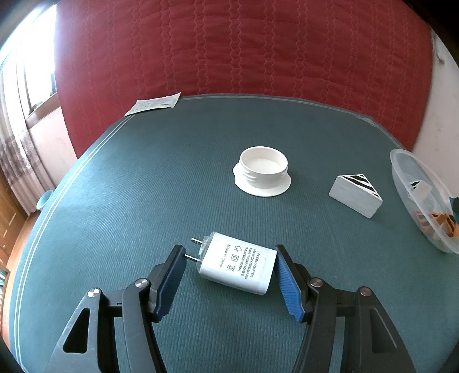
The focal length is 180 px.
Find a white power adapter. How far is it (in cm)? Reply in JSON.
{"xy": [238, 265], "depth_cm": 9.8}
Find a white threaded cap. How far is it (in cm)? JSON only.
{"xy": [262, 174], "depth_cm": 16.1}
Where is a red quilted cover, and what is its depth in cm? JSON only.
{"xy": [244, 49], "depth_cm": 36.7}
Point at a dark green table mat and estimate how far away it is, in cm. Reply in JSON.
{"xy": [115, 201], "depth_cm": 17.4}
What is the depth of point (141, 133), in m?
0.290
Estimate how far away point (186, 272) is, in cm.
12.3
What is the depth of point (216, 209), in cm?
16.4
